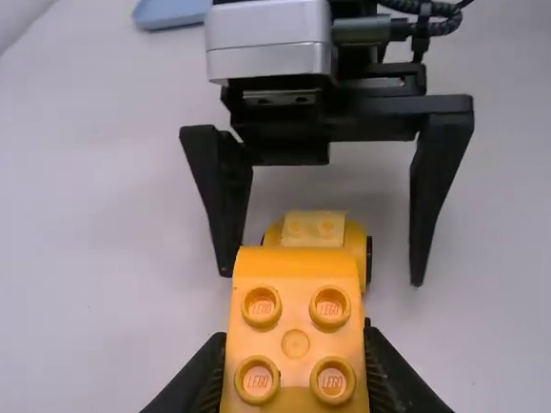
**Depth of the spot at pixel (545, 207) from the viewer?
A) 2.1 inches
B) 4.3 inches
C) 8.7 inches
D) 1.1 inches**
C)

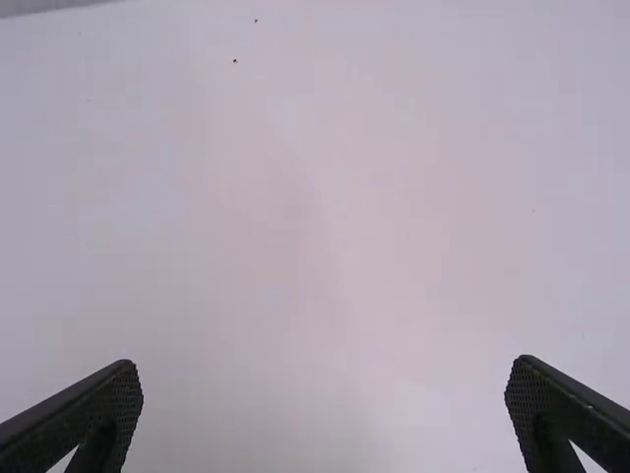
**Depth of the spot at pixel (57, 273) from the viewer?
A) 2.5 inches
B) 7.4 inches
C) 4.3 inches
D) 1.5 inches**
B)

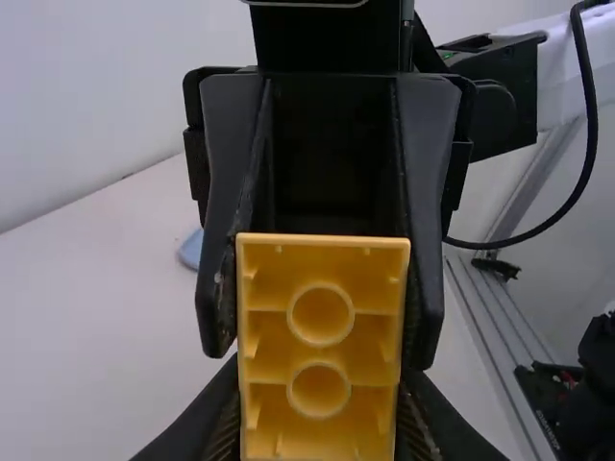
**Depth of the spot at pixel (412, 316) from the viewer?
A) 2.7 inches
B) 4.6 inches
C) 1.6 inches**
A)

